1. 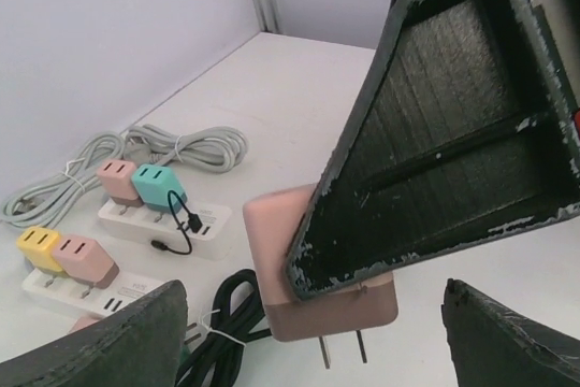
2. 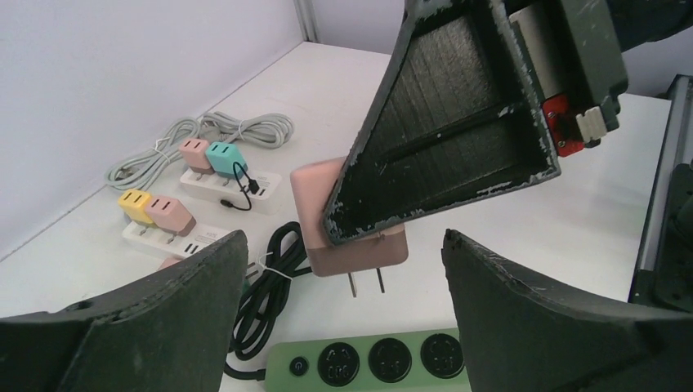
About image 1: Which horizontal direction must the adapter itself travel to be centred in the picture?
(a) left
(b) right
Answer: (b)
